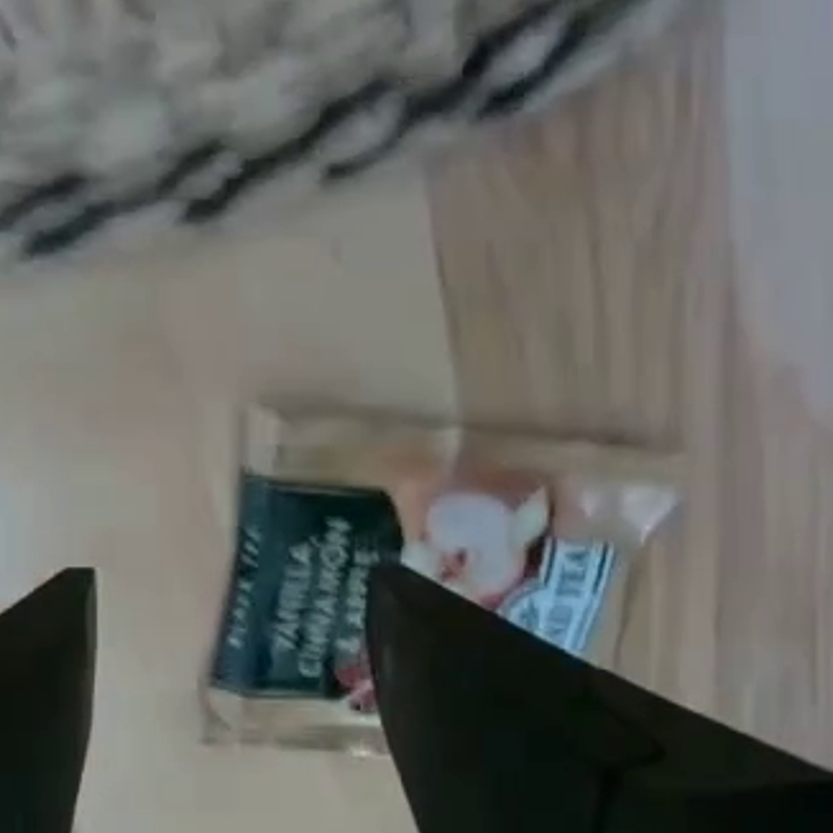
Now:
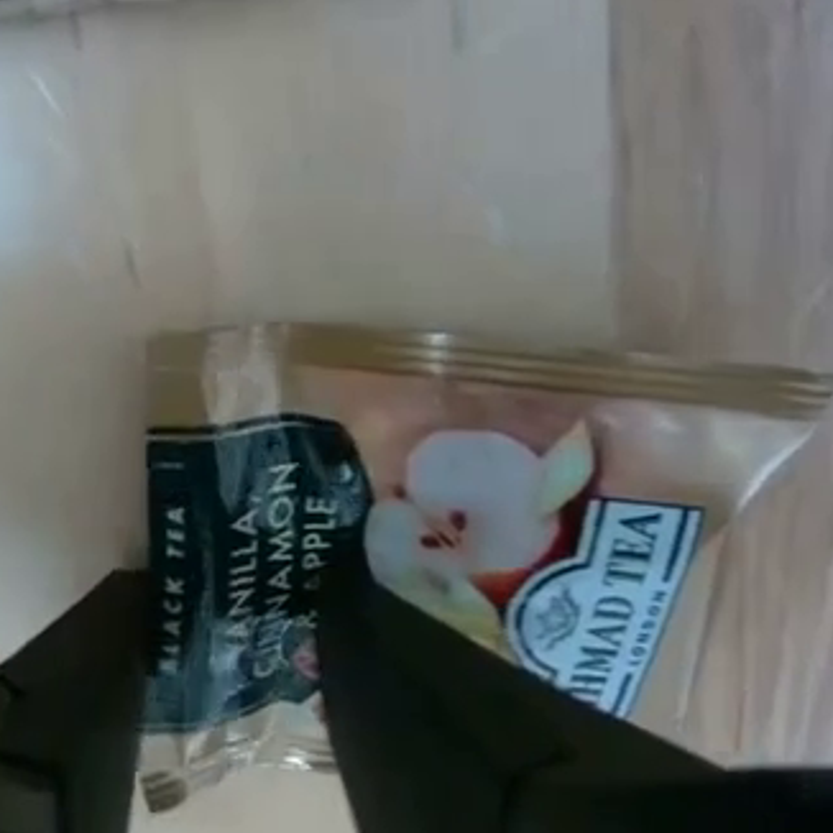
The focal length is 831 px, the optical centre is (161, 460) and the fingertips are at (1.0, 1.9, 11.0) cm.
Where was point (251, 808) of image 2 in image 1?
[284, 765]
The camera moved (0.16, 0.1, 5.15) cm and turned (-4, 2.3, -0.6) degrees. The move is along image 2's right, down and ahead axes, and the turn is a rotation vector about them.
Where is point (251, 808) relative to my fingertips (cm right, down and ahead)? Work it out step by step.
Same point in image 1: (284, 765)
Lens distortion: small
Without the rotation = (284, 765) rotated by (4, -2.3, 0.6) degrees = (245, 700)
Disparity in y = 700 − 808 = -108 px
Pixels from centre = 700 − 460 = 240 px
Depth = (focal length × move down − pixels from centre × move ahead) / disparity = (831 × 0.1 − 240 × 5.15) / (-108) = (83.1 − 1236) / (-108) = -1152.9 / (-108) = 10.7 cm
Right of the camera = (x − centre x) × depth / focal length = (251 − 161) × 10.7 / 831 = 1.2 cm
Down from the camera = (y − centre y) × depth / focal length = (808 − 460) × 10.7 / 831 = 4.5 cm
From the fingertips = (right, down, depth) − fingertips = (1.2, 4.5, 10.7) − (1.0, 1.9, 11.0) = (0.2, 2.6, -0.3) cm
Between the fingers? no
